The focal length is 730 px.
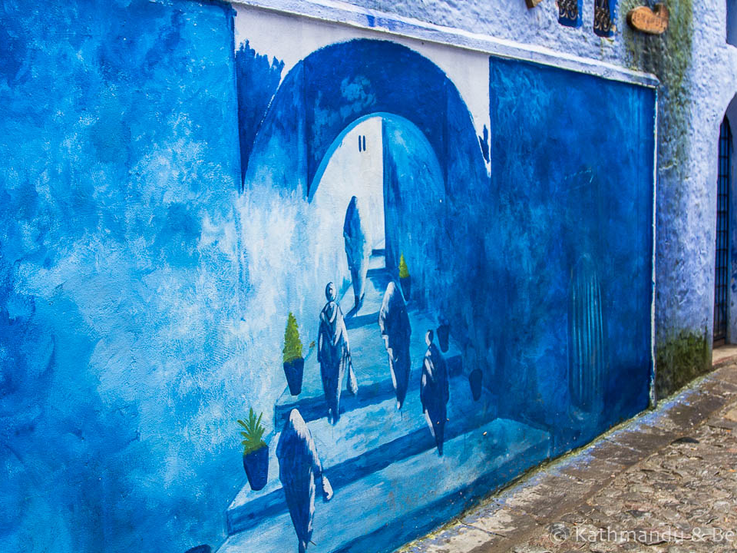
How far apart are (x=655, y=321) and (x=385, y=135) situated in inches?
142

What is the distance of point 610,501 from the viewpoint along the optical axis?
169 inches

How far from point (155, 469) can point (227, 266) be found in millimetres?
800

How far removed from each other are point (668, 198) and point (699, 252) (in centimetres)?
89

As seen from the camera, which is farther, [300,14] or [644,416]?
[644,416]

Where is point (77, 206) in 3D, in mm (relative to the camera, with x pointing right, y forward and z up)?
(-952, 2415, 227)

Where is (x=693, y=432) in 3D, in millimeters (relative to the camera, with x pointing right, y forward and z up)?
(2448, 5492, -1170)

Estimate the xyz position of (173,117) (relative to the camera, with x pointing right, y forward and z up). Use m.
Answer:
(-0.71, 2.67, 0.58)

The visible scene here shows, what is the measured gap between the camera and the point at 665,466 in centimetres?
482

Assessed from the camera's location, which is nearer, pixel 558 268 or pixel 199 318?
pixel 199 318

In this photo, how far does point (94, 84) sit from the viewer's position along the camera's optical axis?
8.01 feet

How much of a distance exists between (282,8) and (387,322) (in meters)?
1.52

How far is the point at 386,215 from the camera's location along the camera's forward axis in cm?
359

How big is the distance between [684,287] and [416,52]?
13.3 ft

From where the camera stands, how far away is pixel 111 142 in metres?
2.50

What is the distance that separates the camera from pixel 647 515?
13.4 feet

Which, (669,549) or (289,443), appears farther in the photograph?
(669,549)

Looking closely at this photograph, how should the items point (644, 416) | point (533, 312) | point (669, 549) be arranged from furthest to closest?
point (644, 416) → point (533, 312) → point (669, 549)

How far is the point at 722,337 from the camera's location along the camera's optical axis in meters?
8.42

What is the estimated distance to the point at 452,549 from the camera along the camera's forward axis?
3705 millimetres

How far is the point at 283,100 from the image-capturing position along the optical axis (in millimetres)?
3048

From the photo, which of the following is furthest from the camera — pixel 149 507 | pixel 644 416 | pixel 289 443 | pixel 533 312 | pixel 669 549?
pixel 644 416

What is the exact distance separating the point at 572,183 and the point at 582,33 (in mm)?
1053
